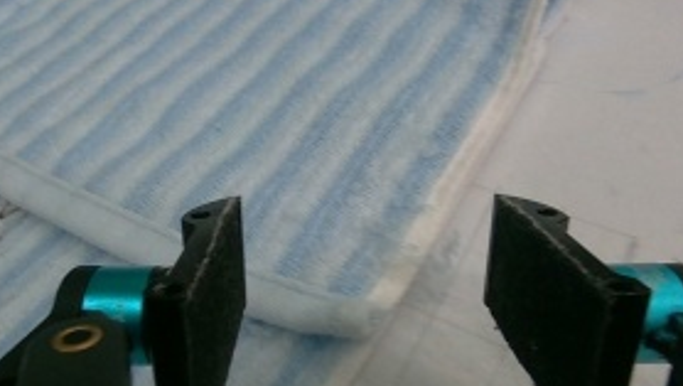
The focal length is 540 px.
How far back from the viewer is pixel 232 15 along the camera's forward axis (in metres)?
0.25

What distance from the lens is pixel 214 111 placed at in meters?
0.20

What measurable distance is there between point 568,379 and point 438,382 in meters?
0.06

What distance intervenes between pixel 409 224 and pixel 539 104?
0.231 feet

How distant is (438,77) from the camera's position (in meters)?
0.21

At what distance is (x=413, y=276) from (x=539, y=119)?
7.8 cm

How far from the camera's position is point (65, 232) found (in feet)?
0.55

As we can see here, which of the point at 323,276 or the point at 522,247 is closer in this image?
the point at 522,247

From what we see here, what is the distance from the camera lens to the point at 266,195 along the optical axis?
0.17m

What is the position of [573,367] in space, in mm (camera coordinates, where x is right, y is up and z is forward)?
(32, -24, 75)

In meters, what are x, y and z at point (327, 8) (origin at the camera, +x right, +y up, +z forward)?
(-0.007, 0.084, 0.248)

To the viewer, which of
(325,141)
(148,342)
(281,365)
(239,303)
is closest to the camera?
(148,342)

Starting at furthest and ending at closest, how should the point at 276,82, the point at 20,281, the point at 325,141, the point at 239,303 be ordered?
the point at 276,82 > the point at 325,141 > the point at 20,281 > the point at 239,303

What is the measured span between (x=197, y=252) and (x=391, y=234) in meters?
0.09

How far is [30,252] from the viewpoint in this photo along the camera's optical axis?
162 millimetres

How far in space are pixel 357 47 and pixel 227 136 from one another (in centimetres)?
7.1

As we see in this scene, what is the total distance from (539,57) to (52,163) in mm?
185

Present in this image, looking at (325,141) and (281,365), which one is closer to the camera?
(281,365)

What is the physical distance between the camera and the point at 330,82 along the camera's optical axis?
21.0 centimetres

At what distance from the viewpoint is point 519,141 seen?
0.18 metres

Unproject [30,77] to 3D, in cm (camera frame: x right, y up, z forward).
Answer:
(-13.5, 5.0, 22.6)

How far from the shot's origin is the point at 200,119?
0.20 meters

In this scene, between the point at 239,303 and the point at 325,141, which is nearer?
the point at 239,303
